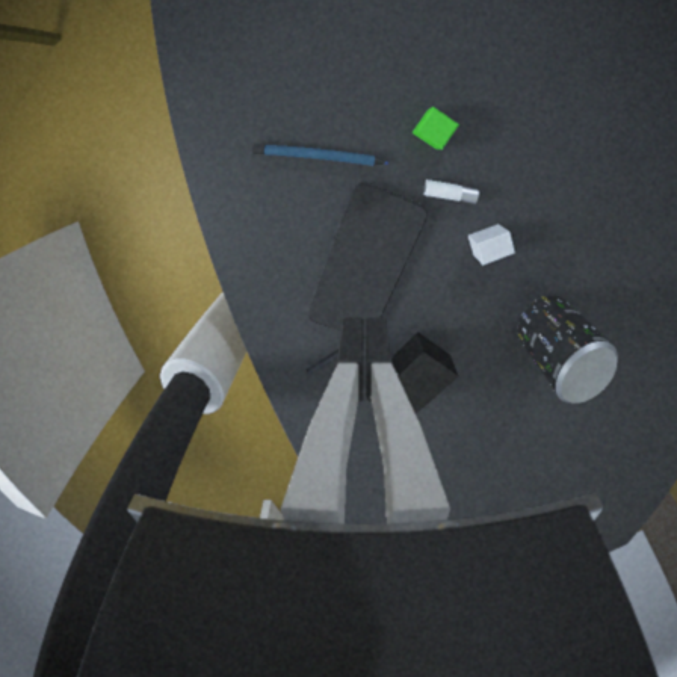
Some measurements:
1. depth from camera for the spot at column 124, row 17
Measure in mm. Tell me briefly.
730 mm.
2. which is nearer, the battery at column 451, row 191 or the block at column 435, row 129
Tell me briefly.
Pretty sure it's the block.
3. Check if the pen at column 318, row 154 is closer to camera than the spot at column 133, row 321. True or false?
true
